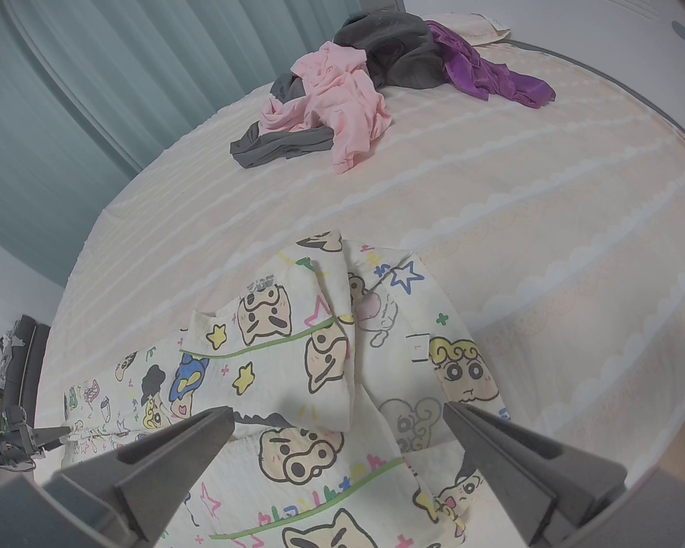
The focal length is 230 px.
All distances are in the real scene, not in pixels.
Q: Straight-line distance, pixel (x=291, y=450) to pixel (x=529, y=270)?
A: 19.5 cm
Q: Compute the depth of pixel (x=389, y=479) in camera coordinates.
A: 7.7 cm
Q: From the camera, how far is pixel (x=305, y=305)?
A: 13.8 cm
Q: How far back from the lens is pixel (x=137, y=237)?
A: 40.5 cm
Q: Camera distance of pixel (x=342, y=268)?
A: 15.3 cm
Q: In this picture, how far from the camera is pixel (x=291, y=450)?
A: 10.4 cm
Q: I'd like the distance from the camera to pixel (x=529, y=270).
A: 14.0 cm
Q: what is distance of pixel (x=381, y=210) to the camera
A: 20.9 cm
